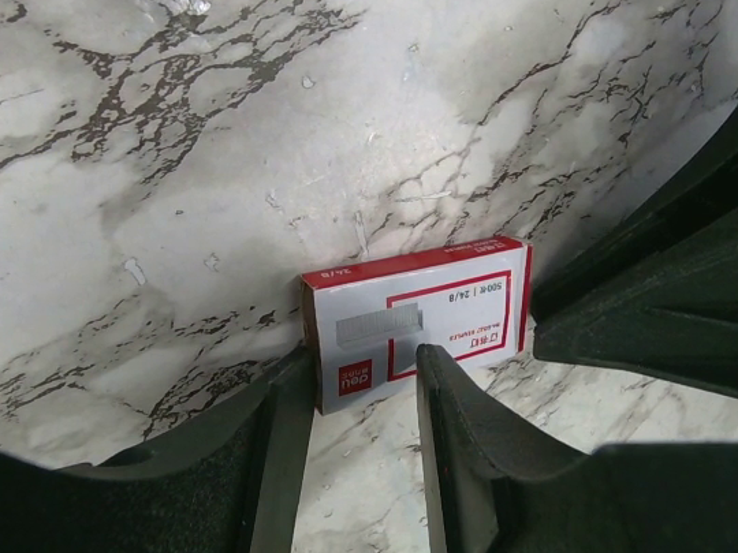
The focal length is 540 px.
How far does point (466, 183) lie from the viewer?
157 millimetres

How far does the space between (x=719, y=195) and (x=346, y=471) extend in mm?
139

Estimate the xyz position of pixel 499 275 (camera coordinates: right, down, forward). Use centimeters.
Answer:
(3.9, 0.0, 15.8)

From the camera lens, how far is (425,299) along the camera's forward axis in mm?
148

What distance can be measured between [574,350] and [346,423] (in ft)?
0.244

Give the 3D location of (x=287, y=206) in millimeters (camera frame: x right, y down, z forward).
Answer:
(-20, -17, 135)

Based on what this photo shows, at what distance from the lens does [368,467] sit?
0.580 ft

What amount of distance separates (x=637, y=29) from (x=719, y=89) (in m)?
0.054

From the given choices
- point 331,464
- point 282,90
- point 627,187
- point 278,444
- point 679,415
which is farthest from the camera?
point 679,415

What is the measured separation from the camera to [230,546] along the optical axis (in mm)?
69

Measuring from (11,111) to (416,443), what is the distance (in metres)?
0.145

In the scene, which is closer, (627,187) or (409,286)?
(409,286)

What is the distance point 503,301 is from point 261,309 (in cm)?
7.2

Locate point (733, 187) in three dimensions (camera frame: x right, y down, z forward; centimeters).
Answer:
(10.1, -2.5, 14.4)

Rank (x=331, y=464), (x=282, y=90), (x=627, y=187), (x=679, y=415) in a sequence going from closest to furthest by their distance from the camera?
1. (x=282, y=90)
2. (x=331, y=464)
3. (x=627, y=187)
4. (x=679, y=415)

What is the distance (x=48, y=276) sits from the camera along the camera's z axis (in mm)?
116

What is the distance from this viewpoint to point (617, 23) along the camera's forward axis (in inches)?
6.41

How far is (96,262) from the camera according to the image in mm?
119

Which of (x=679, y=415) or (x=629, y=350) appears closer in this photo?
(x=629, y=350)

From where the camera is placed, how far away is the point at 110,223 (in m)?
0.118

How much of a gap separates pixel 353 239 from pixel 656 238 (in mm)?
90

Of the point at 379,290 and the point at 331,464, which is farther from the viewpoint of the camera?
the point at 331,464

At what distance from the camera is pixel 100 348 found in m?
0.126
